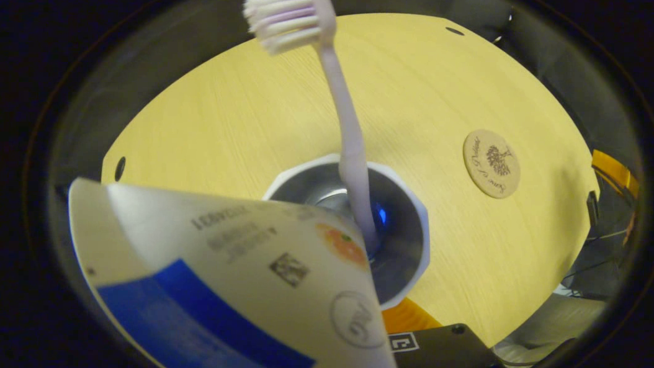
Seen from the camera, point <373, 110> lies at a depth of 8.2 inches.
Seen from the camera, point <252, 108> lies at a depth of 8.9 inches.
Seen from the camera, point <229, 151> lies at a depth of 8.4 inches.
